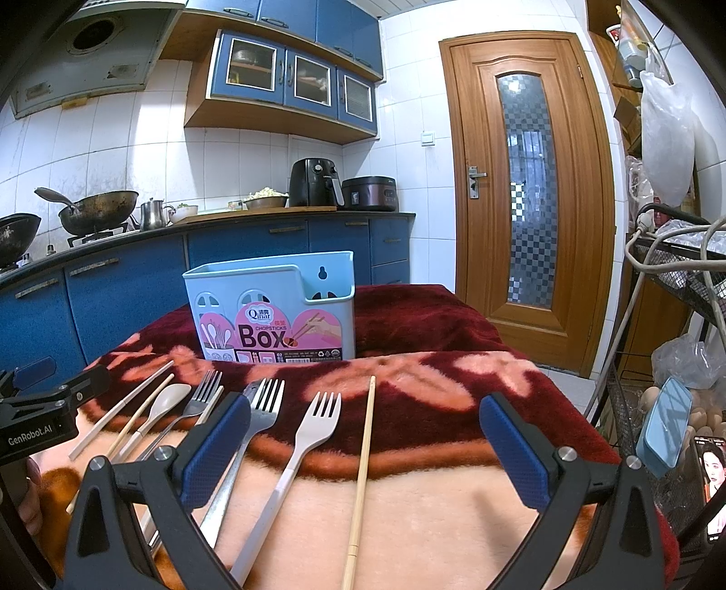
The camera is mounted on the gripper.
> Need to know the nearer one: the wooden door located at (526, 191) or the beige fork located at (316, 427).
beige fork
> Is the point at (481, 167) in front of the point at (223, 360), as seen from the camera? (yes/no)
No
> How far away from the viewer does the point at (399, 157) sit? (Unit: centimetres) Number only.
146.4
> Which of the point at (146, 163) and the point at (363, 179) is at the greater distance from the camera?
point at (363, 179)
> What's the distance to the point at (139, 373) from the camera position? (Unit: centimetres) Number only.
24.4
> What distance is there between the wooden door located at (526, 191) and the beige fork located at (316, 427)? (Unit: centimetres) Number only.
143.1
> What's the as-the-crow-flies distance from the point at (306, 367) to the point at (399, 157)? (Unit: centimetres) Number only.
157.5
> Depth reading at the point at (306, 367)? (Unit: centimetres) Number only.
26.9
